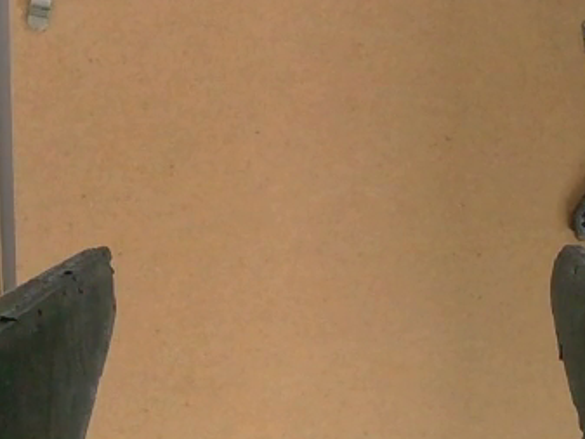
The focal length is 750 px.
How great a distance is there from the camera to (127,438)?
1.026 ft

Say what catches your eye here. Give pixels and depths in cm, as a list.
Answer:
- board (308, 101): 35.1 cm

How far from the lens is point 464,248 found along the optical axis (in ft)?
1.224

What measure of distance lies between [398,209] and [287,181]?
0.058 meters

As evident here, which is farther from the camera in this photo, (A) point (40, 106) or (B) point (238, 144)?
(B) point (238, 144)

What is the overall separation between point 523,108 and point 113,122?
0.212m

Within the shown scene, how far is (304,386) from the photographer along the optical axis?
34.1 centimetres

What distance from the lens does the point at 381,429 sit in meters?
0.353

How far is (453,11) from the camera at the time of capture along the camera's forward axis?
1.248ft

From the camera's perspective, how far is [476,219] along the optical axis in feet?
1.235

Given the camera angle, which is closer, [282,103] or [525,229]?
[282,103]

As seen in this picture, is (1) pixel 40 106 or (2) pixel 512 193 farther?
(2) pixel 512 193

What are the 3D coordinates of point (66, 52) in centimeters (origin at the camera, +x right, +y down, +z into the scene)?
(-9.4, -7.0, 31.6)

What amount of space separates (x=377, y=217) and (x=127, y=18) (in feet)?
0.479

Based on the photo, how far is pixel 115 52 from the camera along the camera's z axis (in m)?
0.322

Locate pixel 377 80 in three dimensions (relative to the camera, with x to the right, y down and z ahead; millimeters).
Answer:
(42, -69, 363)

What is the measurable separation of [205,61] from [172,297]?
0.345 feet

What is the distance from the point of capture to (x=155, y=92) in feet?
1.072
